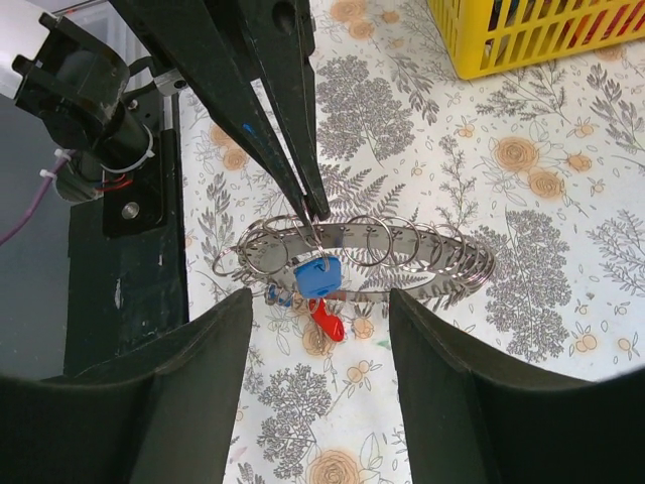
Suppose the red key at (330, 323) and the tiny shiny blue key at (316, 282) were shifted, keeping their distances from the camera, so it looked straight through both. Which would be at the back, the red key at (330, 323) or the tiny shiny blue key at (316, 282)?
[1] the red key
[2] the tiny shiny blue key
[1] the red key
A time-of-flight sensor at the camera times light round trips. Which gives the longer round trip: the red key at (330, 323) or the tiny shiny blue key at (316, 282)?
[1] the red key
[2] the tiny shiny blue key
[1] the red key
